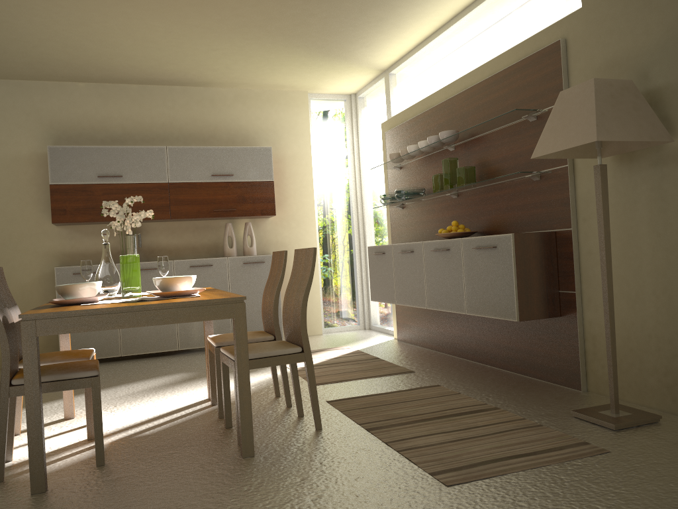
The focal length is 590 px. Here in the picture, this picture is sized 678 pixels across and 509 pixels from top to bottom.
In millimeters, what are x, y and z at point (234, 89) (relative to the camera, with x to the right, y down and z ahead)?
(-1233, -1941, 6900)

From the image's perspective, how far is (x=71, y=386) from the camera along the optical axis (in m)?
2.86

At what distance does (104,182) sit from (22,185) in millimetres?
882

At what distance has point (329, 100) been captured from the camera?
7.42m

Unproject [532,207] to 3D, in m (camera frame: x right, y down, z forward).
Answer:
(1.35, -0.33, 4.10)

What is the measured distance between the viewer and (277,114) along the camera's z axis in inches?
278

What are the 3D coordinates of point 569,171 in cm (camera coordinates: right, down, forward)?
(147, -53, 375)

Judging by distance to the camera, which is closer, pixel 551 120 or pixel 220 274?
pixel 551 120

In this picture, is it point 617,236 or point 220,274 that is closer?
point 617,236

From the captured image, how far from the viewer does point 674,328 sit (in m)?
3.12

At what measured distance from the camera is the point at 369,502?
2.28 m

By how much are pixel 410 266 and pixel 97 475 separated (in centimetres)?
314

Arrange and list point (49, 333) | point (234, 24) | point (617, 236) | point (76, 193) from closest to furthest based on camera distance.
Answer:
point (49, 333), point (617, 236), point (234, 24), point (76, 193)

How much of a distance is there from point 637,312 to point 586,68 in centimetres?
150

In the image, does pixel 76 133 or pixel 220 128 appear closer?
pixel 76 133

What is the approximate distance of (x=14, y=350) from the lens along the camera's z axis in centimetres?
291

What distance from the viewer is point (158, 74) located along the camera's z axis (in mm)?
6247

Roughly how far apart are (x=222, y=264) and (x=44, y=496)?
4.04 m

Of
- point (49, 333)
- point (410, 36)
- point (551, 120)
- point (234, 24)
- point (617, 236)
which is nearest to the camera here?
point (49, 333)

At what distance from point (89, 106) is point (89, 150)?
2.09 ft

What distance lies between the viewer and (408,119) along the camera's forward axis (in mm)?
5892

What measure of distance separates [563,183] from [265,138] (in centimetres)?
408

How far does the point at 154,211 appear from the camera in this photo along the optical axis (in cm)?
625
